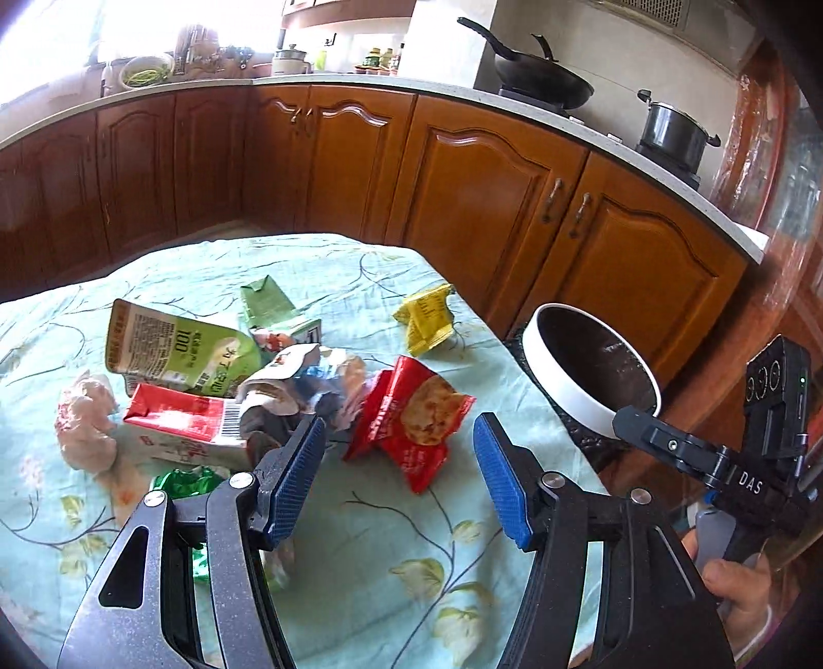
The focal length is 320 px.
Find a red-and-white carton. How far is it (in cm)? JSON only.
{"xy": [180, 422], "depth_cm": 14.7}
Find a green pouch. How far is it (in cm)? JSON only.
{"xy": [175, 345], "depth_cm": 18.0}
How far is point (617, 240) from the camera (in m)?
0.55
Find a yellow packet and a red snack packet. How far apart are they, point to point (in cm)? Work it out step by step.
Yellow packet: at (427, 319), depth ≈ 28.7 cm
Red snack packet: at (412, 417), depth ≈ 19.7 cm
Gap across the image ≈ 6.9 cm
Depth gap = 28.7 - 19.7 = 9.0 cm
Straight-line distance = √(gap across the image² + depth gap²) = √(6.9² + 9.0²) = 11.3 cm
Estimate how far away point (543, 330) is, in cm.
38.4
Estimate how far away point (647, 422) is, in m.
0.12
